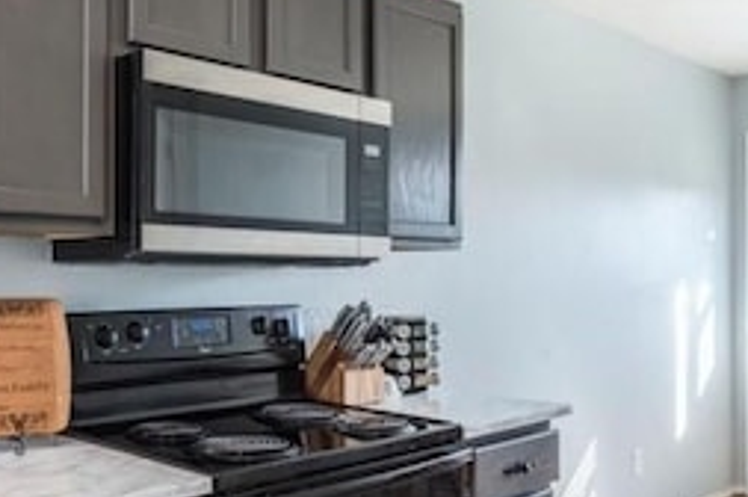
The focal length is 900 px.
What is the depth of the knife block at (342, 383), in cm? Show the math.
Edge pixels: (309, 384), (385, 387)
Real size ≈ 21.2 cm
Size in pixels = √((385 - 309)² + (387 - 384)²) = 76 px
Distance from the camera = focal length × real size / size in pixels = 900 × 21.2 / 76 = 251.1 cm
